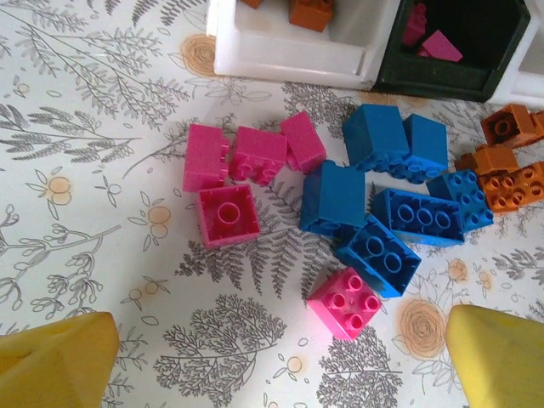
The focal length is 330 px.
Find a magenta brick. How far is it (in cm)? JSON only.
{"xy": [342, 302], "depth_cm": 19.5}
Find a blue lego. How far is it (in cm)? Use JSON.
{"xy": [460, 187], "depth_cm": 25.8}
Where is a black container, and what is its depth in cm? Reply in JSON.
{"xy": [484, 29], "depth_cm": 28.1}
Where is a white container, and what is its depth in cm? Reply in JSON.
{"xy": [257, 46], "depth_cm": 21.4}
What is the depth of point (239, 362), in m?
0.189
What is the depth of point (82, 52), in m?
0.219
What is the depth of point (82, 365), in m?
0.080
